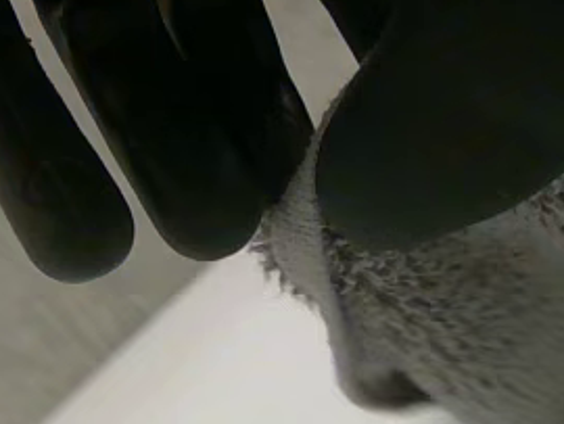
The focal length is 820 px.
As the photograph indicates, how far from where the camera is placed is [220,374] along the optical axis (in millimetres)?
565

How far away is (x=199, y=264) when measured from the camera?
2.670 feet

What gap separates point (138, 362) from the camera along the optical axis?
702 millimetres

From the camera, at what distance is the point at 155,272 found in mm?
792

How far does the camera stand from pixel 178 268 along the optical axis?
2.638 feet

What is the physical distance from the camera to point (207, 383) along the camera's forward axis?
56.8 cm

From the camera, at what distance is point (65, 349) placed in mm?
744

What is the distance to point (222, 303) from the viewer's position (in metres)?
0.697
